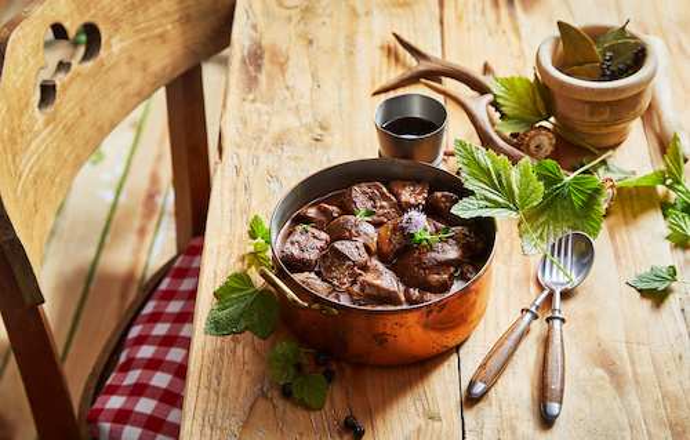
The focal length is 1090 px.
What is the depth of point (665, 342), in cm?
95.5
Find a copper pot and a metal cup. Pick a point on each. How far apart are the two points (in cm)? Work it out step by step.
Copper pot: pixel (369, 322), depth ≈ 88.8 cm
Metal cup: pixel (417, 140), depth ≈ 102.8 cm
Offset in the image plane ≈ 16.6 cm
Depth offset = 102.8 - 88.8 = 14.0 cm
Straight-line distance = √(offset in the image plane² + depth offset²) = √(16.6² + 14.0²) = 21.7 cm
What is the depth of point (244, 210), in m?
1.063
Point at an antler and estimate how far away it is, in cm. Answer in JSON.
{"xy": [434, 71], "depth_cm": 118.0}
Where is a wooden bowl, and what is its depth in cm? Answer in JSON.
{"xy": [596, 98], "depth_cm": 104.3}
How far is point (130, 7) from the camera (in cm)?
113.9
